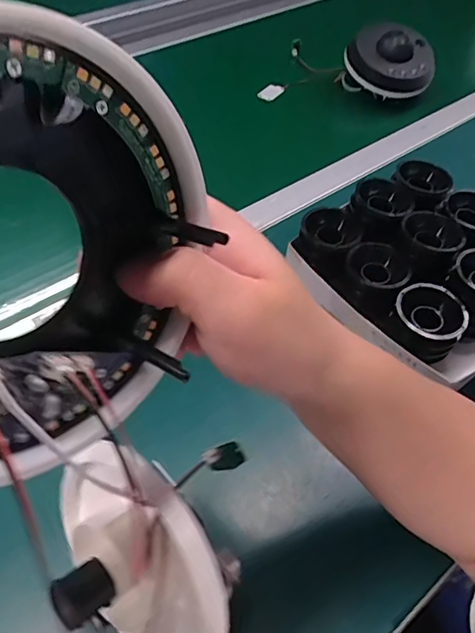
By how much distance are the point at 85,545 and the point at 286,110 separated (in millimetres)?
757

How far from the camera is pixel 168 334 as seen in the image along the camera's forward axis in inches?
8.02

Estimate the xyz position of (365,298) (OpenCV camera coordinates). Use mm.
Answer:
(112, -16, 442)

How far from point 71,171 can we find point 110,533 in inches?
6.79

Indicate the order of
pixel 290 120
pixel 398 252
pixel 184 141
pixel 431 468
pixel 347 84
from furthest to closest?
pixel 290 120 > pixel 347 84 > pixel 398 252 > pixel 431 468 > pixel 184 141

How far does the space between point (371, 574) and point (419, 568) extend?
35 mm

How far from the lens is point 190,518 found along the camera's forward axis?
0.23 metres

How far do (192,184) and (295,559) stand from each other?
318mm

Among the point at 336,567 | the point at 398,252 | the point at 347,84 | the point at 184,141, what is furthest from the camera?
the point at 347,84

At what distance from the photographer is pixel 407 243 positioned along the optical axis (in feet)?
1.49

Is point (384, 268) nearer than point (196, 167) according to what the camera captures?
No

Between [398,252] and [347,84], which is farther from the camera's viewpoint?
[347,84]

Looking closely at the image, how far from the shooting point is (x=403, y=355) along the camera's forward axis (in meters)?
0.43

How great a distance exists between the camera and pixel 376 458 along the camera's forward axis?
0.883ft

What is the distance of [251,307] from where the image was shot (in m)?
0.18

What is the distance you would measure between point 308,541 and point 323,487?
1.68 inches

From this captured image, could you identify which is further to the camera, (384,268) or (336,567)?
(384,268)

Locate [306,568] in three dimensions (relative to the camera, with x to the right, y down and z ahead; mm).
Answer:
(53, 192, 385)

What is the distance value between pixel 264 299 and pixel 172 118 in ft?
0.23

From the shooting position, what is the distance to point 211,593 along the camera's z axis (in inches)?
9.13

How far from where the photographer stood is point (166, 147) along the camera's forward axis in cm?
17.5

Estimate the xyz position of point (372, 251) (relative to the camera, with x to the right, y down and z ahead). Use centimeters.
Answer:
(12.5, -6.0, 46.9)

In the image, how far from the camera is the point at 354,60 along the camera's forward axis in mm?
742
